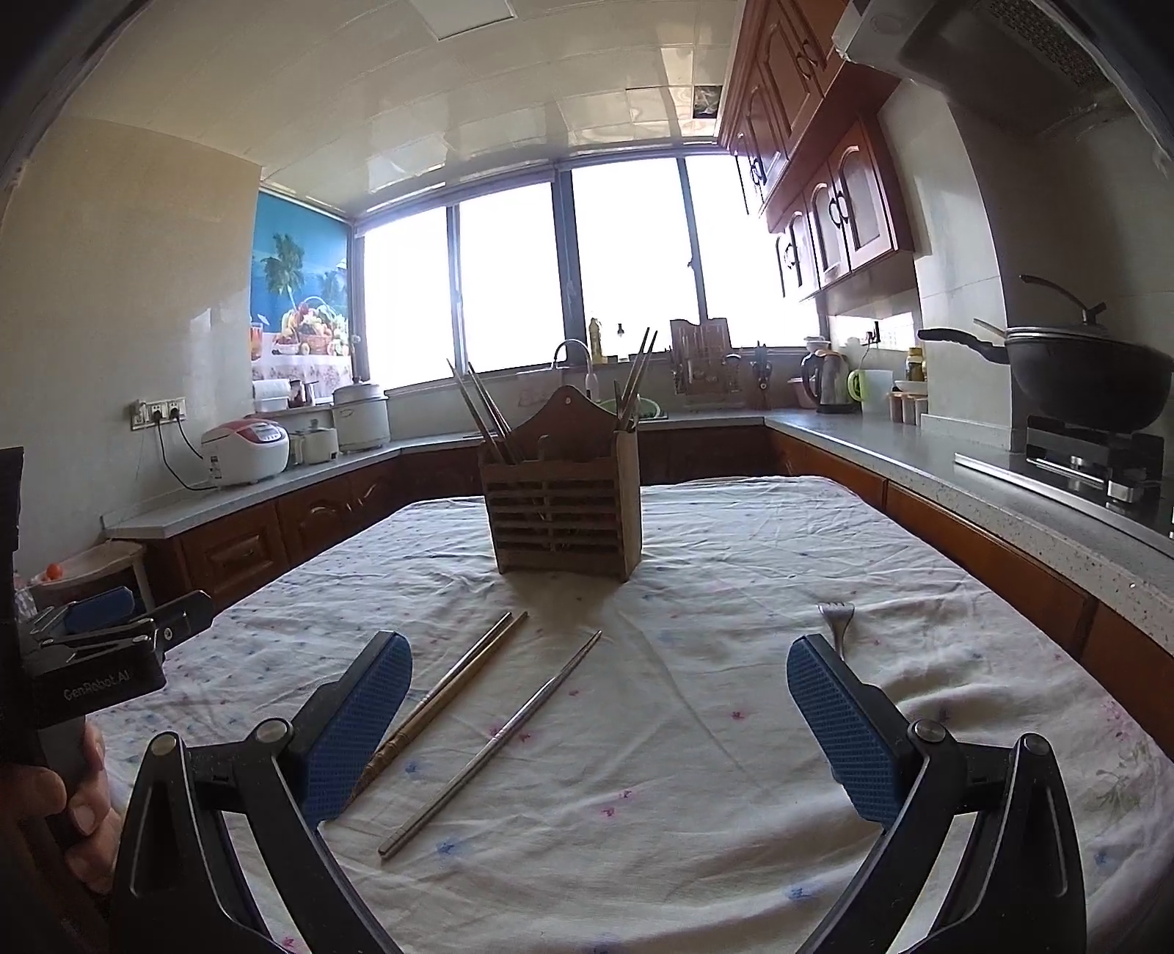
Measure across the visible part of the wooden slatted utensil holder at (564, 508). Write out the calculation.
True size ≈ 18.8 cm
Opposite edges: (556, 391), (563, 570)
Size in pixels = √((563 − 556)² + (570 − 391)²) = 179 px
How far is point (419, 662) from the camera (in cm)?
30.2
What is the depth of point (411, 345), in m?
2.393
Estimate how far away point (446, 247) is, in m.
2.218
